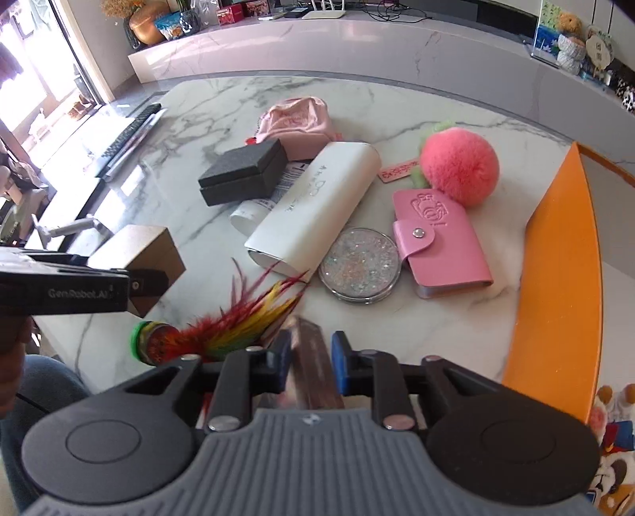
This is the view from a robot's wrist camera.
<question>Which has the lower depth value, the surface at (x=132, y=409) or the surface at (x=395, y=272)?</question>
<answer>the surface at (x=132, y=409)</answer>
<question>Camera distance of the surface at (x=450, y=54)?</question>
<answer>roughly 930 millimeters</answer>
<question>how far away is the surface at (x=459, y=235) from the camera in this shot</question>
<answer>roughly 237 millimeters</answer>
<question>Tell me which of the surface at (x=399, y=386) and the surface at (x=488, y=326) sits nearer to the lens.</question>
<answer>the surface at (x=399, y=386)</answer>
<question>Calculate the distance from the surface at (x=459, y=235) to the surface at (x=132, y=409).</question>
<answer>roughly 257 millimeters</answer>
